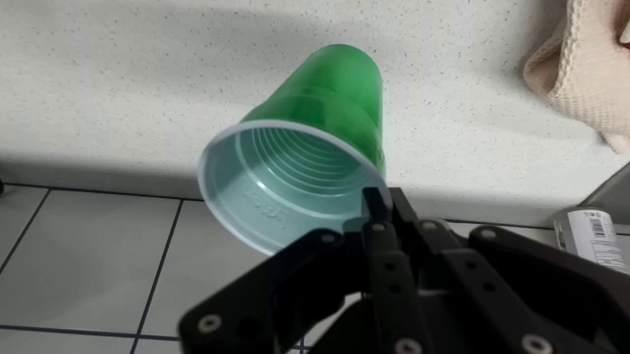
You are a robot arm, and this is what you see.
Input: What's the straight distance from pixel <177, 199> over to the tilted green cup at <305, 147>, in millimeters? Leave out the unit.
Output: 443
Input: How far is pixel <567, 211> from me, looking through this camera, in millimeters? Leave out the unit.
Output: 530
Input: 390 mm — is the tilted green cup at <305, 147> closer than that to the camera? Yes or no?
Output: Yes
Input: Is it more than 900 mm from the camera to pixel <187, 206>? Yes or no?
Output: No
Input: Give an estimate of the distance between pixel <185, 273> and pixel <78, 68>. I need it in millimeters. Leave out the unit.
Output: 295
Input: From where this photo was taken, how far away is pixel <352, 233>, in millimeters? Leave out the unit.
Output: 132
Input: What's the distance to pixel <177, 199> from the camera position, in millimeters? Leave out the unit.
Output: 589
